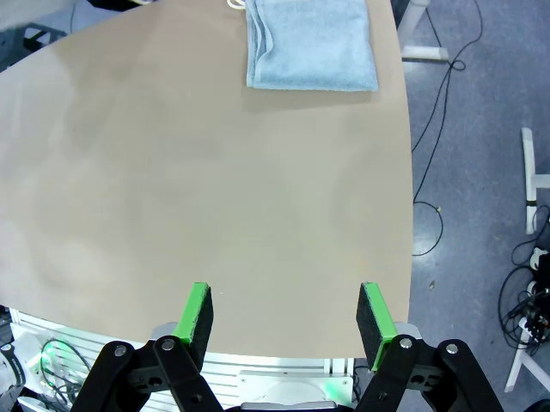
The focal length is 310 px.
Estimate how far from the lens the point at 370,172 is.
Roughly 0.403 m.
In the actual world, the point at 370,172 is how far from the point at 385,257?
Looks like 0.118 m.
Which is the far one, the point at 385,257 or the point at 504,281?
It would be the point at 504,281.
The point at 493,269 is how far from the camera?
Maybe 1.187 m.
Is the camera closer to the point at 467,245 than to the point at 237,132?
No.
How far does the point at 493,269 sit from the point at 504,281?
It's about 0.102 m.
